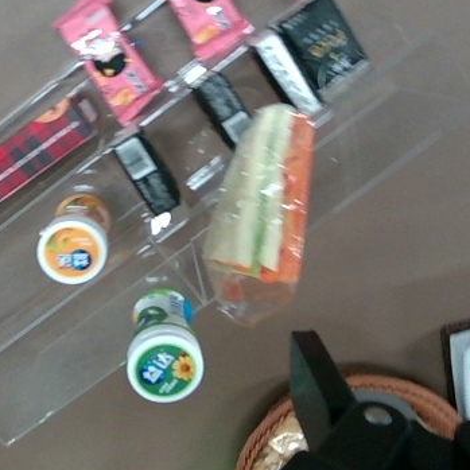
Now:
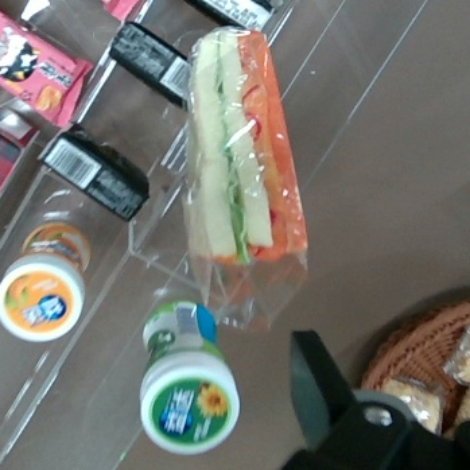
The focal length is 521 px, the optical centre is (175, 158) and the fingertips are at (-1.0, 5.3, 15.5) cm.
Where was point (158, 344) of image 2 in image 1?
[151, 315]
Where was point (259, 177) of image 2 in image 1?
[279, 221]
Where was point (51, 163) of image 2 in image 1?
[119, 152]
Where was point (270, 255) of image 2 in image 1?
[268, 277]
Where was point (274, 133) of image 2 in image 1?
[298, 195]
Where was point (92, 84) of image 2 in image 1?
[160, 100]
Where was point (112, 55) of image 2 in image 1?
[194, 91]
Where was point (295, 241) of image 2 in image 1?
[290, 275]
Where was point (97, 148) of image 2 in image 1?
[153, 153]
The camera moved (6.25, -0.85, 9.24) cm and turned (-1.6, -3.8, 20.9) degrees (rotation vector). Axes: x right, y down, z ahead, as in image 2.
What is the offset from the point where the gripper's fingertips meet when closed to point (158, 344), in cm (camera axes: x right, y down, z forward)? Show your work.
Same point in image 1: (151, 315)
Lens distortion: small
With the camera's turn undone = (151, 315) rotated by (1.6, 3.8, -20.9) degrees = (240, 292)
Shift in x = 240 - 158 = 82 px
Pixels from centre = 240 - 175 = 65 px
Depth = (focal length * move right - pixels from centre * move ahead) / shift = (521 * 6.25 - 65 * 9.24) / 82 = (3256.25 - 600.6) / 82 = 2655.65 / 82 = 32.4 cm
Right of the camera = (x - centre x) * depth / focal length = (158 - 175) * 32.4 / 521 = -1.1 cm
Down from the camera = (y - centre y) * depth / focal length = (344 - 158) * 32.4 / 521 = 11.6 cm
Offset = (right, down, depth) - fingertips = (-1.1, 11.6, 32.4) - (-1.0, 5.3, 15.5) = (-0.1, 6.3, 16.9) cm
Between the fingers? no
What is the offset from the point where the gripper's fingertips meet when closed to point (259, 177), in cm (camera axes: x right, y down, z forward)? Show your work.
Same point in image 1: (279, 221)
Lens distortion: small
With the camera's turn undone = (279, 221) rotated by (1.6, 3.8, -20.9) degrees = (328, 159)
Shift in x = 328 - 259 = 69 px
Pixels from centre = 328 - 175 = 153 px
Depth = (focal length * move right - pixels from centre * move ahead) / shift = (521 * 6.25 - 153 * 9.24) / 69 = (3256.25 - 1413.72) / 69 = 1842.53 / 69 = 26.7 cm
Right of the camera = (x - centre x) * depth / focal length = (259 - 175) * 26.7 / 521 = 4.3 cm
Down from the camera = (y - centre y) * depth / focal length = (177 - 158) * 26.7 / 521 = 1.0 cm
Offset = (right, down, depth) - fingertips = (4.3, 1.0, 26.7) - (-1.0, 5.3, 15.5) = (5.3, -4.3, 11.2) cm
Between the fingers? no
